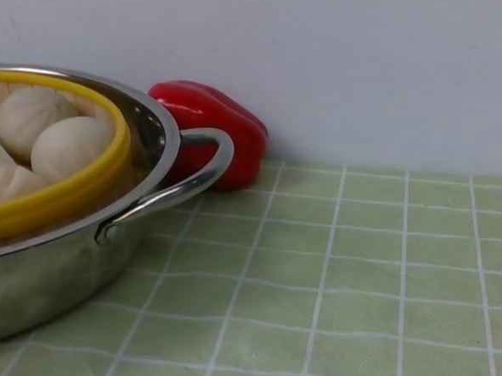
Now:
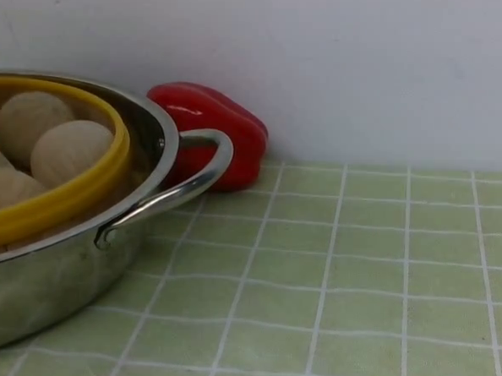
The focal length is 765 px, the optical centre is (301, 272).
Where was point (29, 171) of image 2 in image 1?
[29, 165]
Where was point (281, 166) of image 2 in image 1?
[280, 167]
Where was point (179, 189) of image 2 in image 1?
[180, 187]
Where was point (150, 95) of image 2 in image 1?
[152, 92]
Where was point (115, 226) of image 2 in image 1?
[115, 223]
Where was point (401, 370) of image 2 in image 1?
[397, 372]
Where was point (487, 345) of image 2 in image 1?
[482, 348]
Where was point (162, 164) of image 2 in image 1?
[163, 162]
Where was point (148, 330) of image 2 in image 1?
[145, 327]
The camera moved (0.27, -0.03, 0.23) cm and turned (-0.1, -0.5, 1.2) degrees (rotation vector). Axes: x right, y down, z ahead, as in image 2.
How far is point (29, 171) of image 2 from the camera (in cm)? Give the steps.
Match in image 1: (29, 165)
Lens distortion: small
Corrected for the turn = (29, 165) rotated by (0.1, 0.5, -1.2) degrees = (34, 170)
Parallax in x = 34 - 29 = 5 px, too small to triangulate
Depth by eye ≈ 47.9 cm
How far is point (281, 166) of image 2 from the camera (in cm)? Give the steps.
Match in image 1: (280, 167)
Lens distortion: small
Corrected for the turn = (280, 167) rotated by (0.1, 0.5, -1.2) degrees = (284, 166)
Parallax in x = 284 - 281 = 3 px, too small to triangulate
Depth by eye ≈ 58.9 cm
